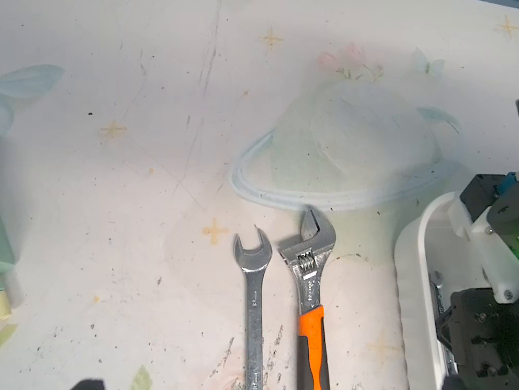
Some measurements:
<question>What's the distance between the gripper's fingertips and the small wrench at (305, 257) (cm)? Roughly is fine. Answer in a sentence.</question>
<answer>Measured at the fingertips, my distance to the small wrench at (305, 257) is 23 cm.</answer>
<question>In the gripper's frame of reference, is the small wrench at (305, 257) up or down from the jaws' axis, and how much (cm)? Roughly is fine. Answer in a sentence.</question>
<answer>For the arm to point straight at the small wrench at (305, 257), its up/down shift in the gripper's own frame is 12 cm down.</answer>
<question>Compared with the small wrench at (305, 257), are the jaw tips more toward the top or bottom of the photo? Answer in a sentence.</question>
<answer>The jaw tips are nearer the bottom of the photo than the small wrench at (305, 257).</answer>
